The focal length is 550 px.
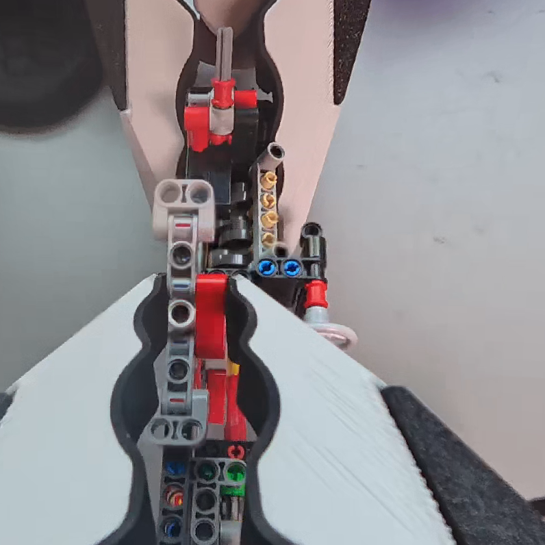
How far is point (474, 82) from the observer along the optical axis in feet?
1.073

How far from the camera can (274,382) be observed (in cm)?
9.6

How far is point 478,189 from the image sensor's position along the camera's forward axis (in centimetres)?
30.0

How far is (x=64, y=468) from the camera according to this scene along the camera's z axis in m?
0.073

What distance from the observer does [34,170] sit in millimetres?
298

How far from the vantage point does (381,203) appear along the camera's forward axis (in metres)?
0.295

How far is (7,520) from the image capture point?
64 mm

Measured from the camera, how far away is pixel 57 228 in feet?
0.930
